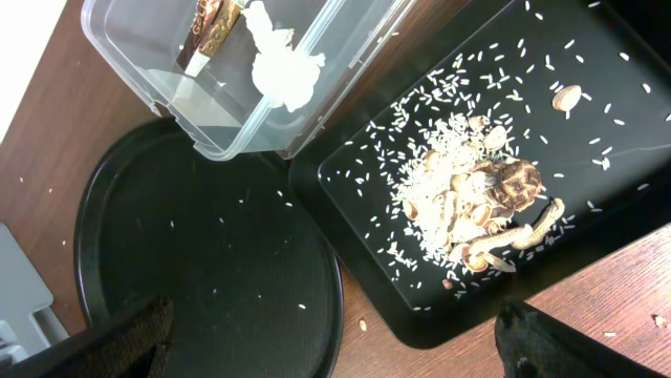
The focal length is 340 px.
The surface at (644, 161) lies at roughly 23 centimeters from the camera.
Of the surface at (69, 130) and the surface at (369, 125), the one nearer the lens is the surface at (369, 125).
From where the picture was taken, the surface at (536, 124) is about 25 centimeters away.
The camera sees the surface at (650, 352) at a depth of 24 centimeters.
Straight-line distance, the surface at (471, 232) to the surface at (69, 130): 51 centimeters.
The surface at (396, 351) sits 31 centimeters from the camera.
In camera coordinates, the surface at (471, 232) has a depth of 27 centimeters.
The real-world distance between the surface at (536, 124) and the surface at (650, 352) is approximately 18 centimeters.
